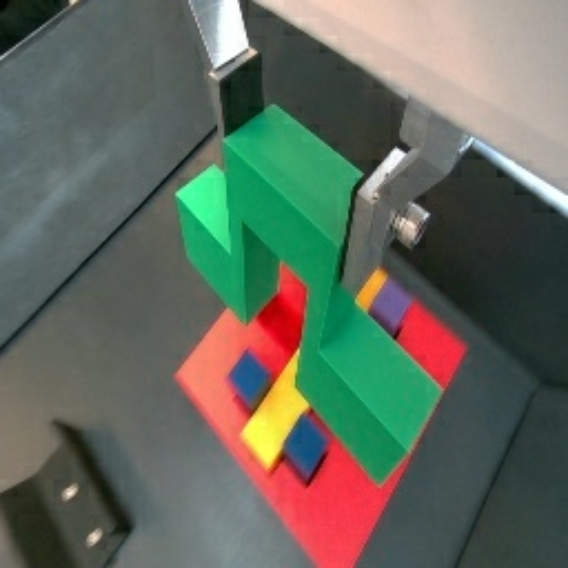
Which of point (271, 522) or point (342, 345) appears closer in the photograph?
point (342, 345)

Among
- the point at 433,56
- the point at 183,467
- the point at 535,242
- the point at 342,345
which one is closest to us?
the point at 433,56

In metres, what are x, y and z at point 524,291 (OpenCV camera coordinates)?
(0.266, 0.007, 0.370)

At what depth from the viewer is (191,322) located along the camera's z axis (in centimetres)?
46.7

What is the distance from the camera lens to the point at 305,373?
0.641ft

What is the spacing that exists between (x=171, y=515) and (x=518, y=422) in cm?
40.8

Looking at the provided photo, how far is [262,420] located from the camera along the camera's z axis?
1.112 ft

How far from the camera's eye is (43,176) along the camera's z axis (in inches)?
18.51

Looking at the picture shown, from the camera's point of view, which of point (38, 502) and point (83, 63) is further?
point (83, 63)

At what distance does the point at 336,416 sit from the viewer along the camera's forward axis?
7.43 inches

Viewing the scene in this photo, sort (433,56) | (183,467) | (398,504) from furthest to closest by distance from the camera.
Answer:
(183,467) > (398,504) > (433,56)

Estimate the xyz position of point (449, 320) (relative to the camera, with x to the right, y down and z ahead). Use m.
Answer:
(0.223, 0.036, 0.447)

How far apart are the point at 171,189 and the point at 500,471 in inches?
20.43

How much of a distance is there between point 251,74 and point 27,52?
18.52 inches

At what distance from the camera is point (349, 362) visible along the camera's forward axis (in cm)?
17.2

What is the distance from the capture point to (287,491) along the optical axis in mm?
341

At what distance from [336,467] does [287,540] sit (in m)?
0.09

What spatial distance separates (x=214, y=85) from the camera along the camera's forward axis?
143 millimetres

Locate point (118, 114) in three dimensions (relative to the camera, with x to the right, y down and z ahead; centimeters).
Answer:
(-23.6, -18.8, 50.9)

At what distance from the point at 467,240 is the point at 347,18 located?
0.38 m

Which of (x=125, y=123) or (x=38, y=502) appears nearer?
(x=38, y=502)

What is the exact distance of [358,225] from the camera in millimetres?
116

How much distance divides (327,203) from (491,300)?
0.36 m
